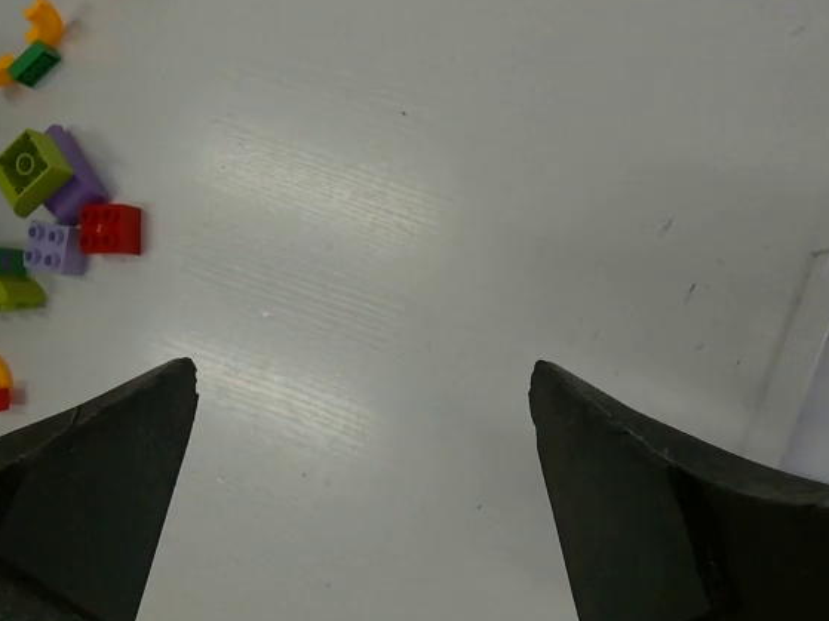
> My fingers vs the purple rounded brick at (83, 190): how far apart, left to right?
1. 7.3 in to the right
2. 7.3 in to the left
2
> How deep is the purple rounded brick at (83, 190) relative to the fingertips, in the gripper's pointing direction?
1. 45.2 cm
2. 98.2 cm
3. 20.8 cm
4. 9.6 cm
3
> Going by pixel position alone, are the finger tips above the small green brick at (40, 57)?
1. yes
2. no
2
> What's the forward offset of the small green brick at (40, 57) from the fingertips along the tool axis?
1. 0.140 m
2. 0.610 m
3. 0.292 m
3
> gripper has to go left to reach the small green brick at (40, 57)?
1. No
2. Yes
2
